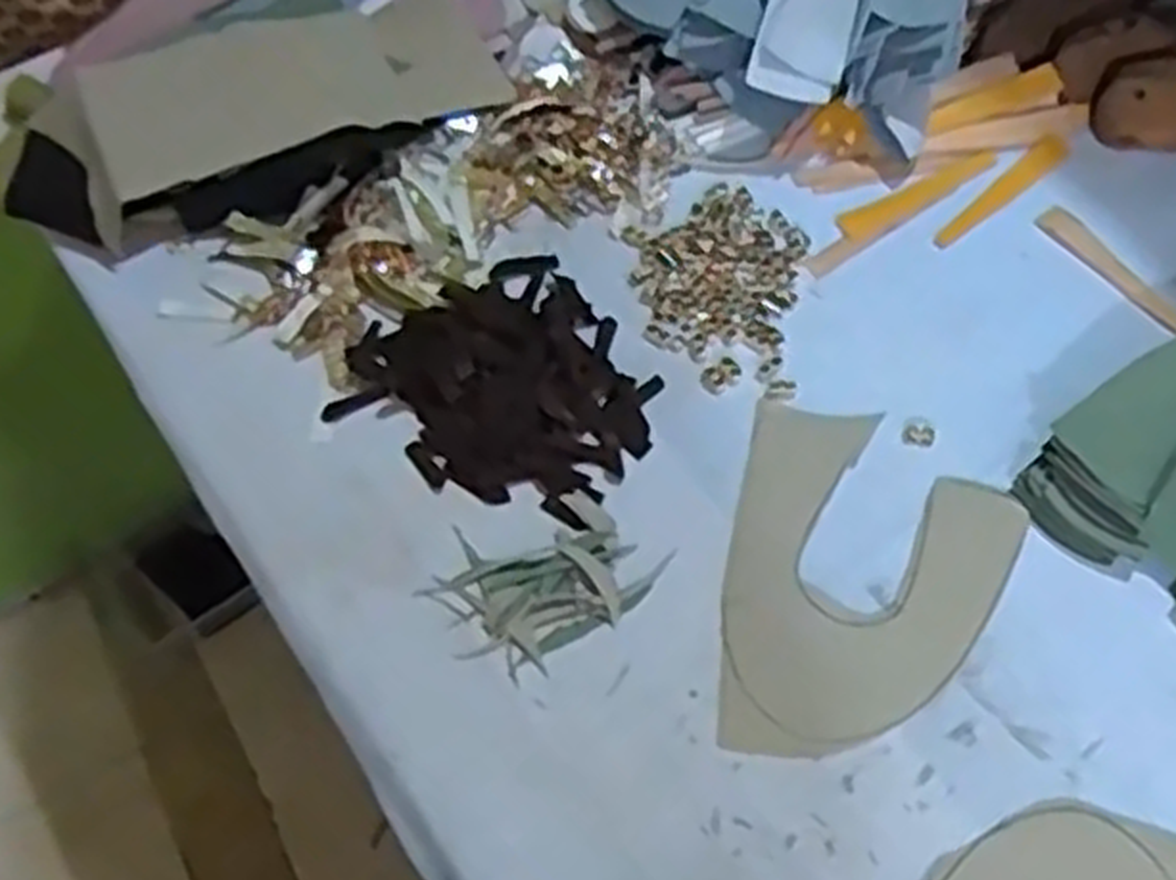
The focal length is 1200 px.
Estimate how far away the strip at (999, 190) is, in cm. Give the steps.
Edges: (935, 244), (1065, 138)
True span ≈ 10.7 cm
Span in the image = √((1065 − 935)² + (244 − 138)²) = 168 px
Depth = focal length × true span ÷ span in the image = 1200 × 10.7 ÷ 168 = 76.4 cm
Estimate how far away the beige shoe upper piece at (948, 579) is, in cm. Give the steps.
Edges: (794, 407), (794, 756)
True span ≈ 18.5 cm
Span in the image = 756 − 407 = 349 px
Depth = focal length × true span ÷ span in the image = 1200 × 18.5 ÷ 349 = 63.6 cm
